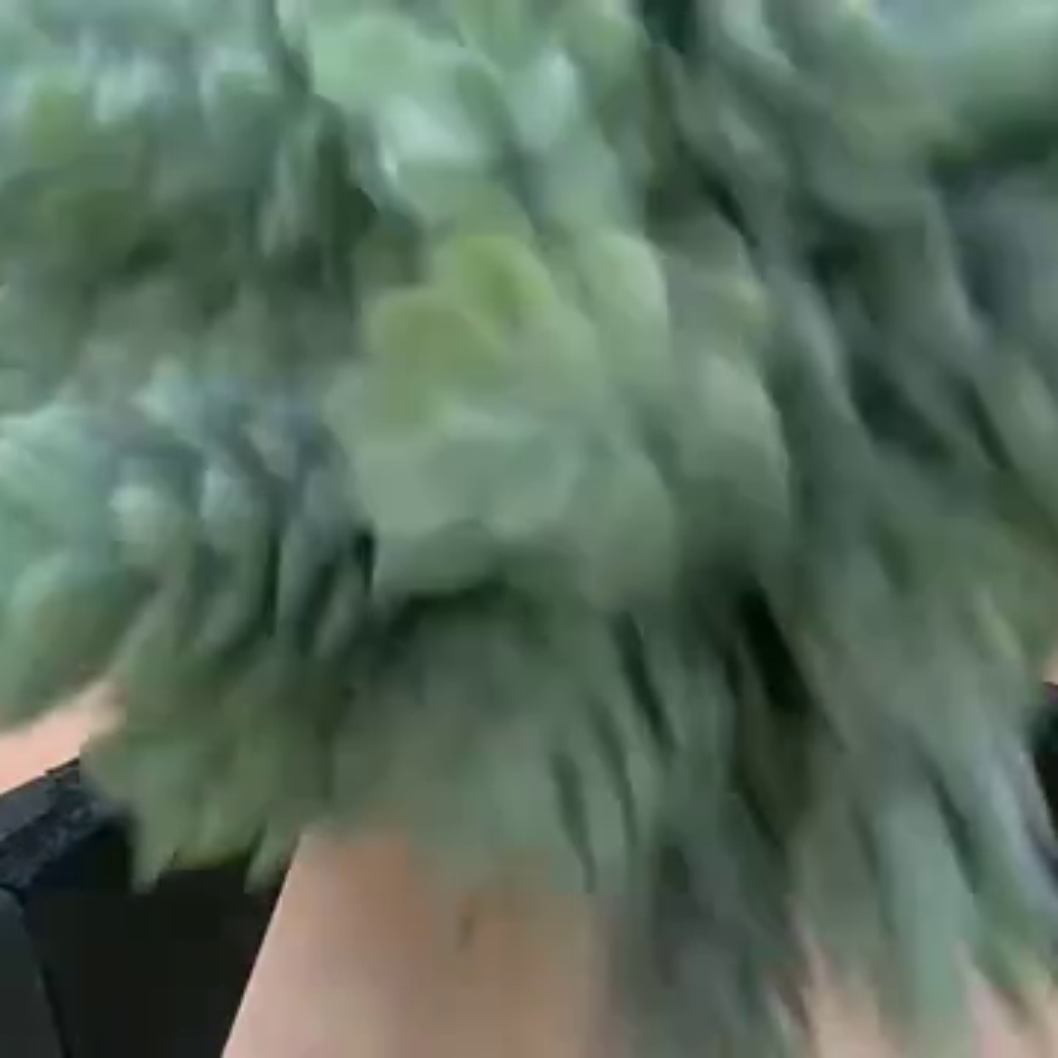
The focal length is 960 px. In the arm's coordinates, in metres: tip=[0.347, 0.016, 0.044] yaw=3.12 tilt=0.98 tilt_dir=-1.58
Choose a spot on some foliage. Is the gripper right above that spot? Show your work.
Foliage: at (580, 442)
Where the gripper would land: (645, 704)
Error right in the image ≈ -0.008 m
Error up in the image ≈ -0.007 m, ignoring height (the point only appears above the landing spot because of the viewpoint)
Image right, in the arm's axes = (cos(yaw), sin(yaw)) = (cos(3.12), sin(3.12)) = (-1.000, 0.022)
Image up, in the arm's axes = (-sin(yaw), cos(yaw)) = (-0.022, -1.000)
Move = error right × image right + error up × image up = -0.008 × (-1.000, 0.022) + (-0.007) × (-0.022, -1.000) = (0.008, 0.007) m
Target = tip + move = (0.347, 0.016) + (0.008, 0.007) = (0.355, 0.023) m
Length of the move = √(0.008² + 0.007²) = 0.011 m
Lined up (within 0.02 m)? 0.011 < 0.02, so yes
